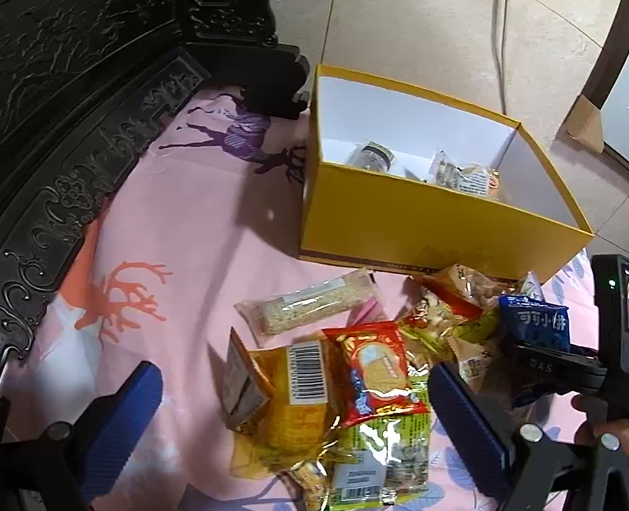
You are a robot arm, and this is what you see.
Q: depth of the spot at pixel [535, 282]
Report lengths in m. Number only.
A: 0.316
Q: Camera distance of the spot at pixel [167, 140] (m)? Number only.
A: 0.411
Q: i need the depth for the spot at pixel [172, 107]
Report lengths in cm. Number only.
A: 35.7
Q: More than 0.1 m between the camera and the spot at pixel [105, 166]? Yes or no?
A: Yes
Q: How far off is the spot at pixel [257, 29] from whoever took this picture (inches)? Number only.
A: 14.9
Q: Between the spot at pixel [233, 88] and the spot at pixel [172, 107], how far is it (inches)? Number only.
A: 7.2
